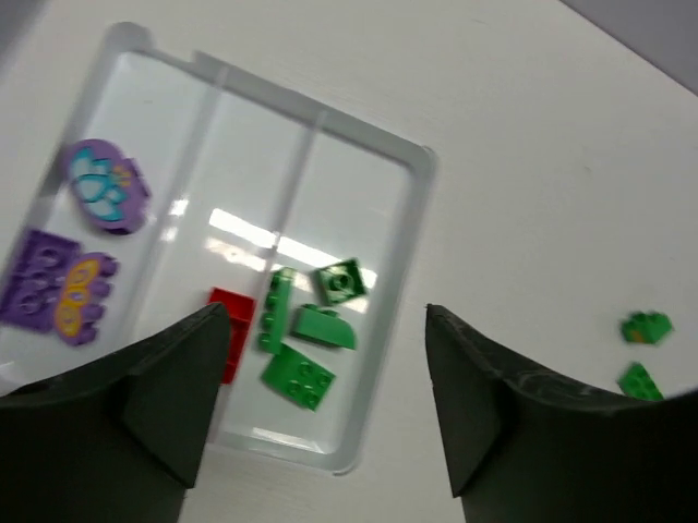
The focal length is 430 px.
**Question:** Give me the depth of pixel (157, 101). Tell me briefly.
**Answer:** Around 33.1 cm.

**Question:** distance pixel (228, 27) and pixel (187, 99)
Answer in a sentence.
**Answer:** The distance is about 7.6 cm.

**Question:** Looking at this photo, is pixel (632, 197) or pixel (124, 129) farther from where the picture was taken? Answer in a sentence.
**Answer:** Pixel (632, 197) is deeper.

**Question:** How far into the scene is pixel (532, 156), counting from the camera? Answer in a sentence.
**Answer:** That's 43.9 cm.

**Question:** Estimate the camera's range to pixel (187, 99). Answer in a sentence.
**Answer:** The camera is 33.8 cm from pixel (187, 99).

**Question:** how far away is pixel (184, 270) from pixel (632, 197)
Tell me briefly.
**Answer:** Approximately 47.7 cm.

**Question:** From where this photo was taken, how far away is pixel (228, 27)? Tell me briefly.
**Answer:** Looks like 35.7 cm.

